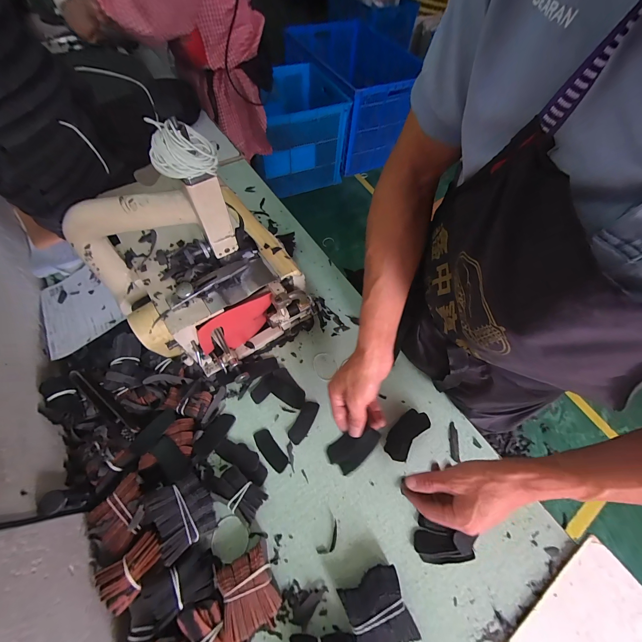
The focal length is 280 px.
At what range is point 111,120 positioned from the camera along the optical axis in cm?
52.2

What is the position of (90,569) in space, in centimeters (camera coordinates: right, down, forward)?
(-28.0, 30.3, 34.2)

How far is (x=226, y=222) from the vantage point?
1.172 ft

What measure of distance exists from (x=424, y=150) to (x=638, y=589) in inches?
24.35

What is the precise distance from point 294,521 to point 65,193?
2.032ft

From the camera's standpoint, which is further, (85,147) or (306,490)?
(85,147)

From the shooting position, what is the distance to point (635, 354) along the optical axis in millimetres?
179

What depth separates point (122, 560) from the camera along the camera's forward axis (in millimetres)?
346

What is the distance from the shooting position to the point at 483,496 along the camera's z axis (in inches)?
11.96

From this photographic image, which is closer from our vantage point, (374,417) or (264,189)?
(374,417)

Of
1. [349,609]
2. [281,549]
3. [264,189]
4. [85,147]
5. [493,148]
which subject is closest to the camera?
[493,148]

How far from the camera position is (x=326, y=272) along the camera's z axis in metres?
0.62

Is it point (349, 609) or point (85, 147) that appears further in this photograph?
point (85, 147)

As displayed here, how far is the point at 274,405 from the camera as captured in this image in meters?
0.48

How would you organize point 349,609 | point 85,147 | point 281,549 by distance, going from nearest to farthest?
point 349,609, point 281,549, point 85,147

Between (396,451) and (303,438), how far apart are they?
150 mm

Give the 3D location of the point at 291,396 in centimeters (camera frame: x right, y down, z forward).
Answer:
(-5.1, 13.1, 48.6)

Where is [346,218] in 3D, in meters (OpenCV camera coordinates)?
(0.158, -0.636, 1.752)

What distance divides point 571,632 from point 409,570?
194 millimetres

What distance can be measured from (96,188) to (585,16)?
2.126 feet

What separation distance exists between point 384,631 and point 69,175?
2.568ft

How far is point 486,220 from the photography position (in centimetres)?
22.1

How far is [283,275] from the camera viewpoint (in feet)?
1.45
